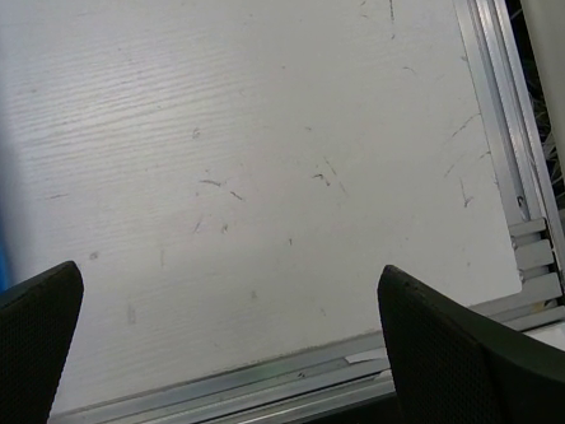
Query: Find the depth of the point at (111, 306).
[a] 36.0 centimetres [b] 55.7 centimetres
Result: [a]
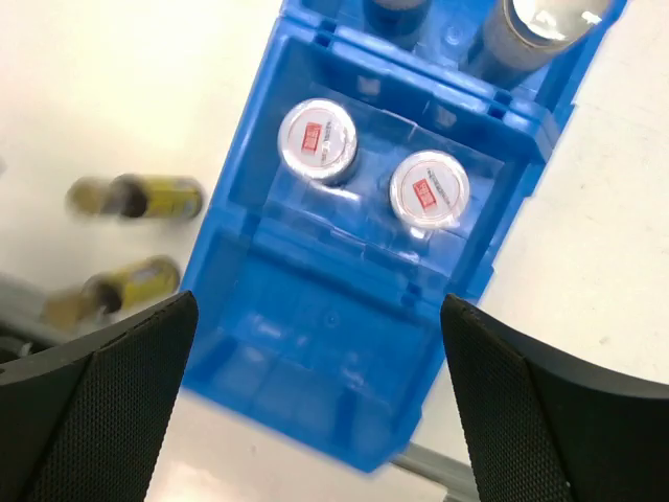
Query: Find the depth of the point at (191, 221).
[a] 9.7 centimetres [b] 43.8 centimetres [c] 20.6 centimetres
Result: [b]
